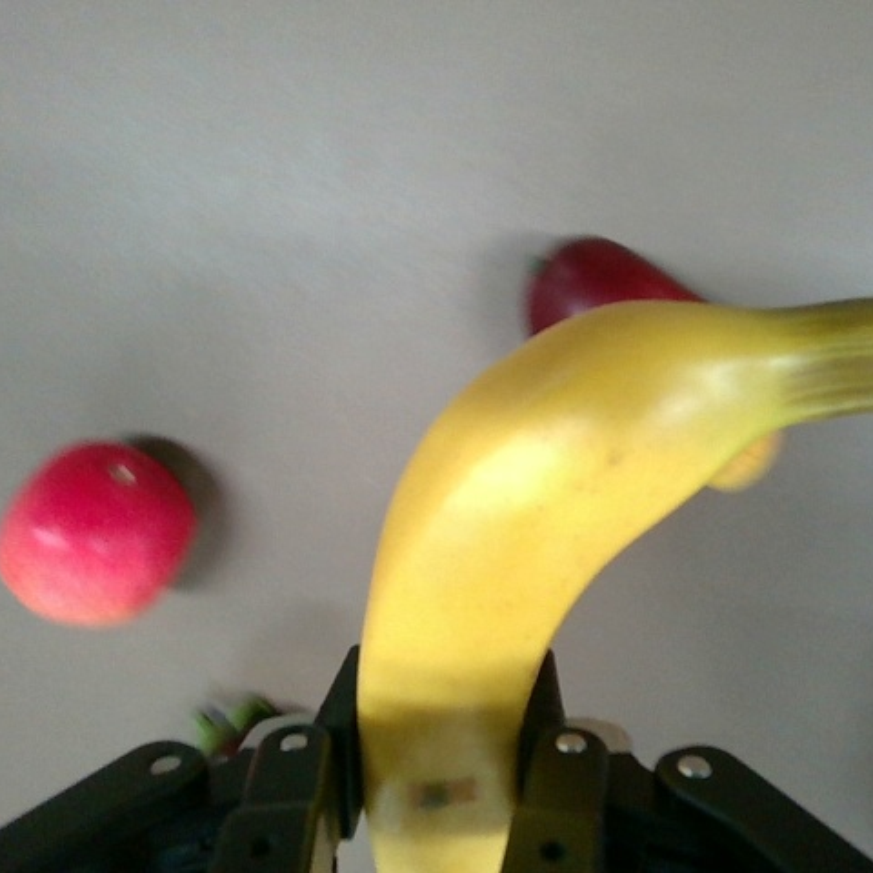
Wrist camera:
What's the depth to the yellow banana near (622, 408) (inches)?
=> 4.1 inches
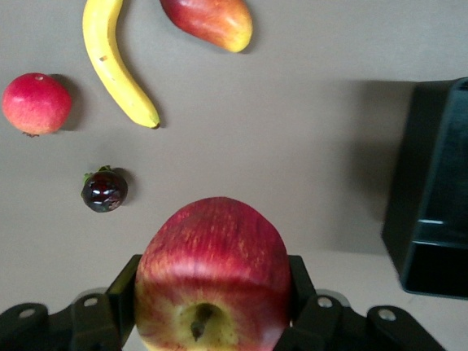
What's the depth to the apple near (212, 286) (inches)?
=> 4.6 inches
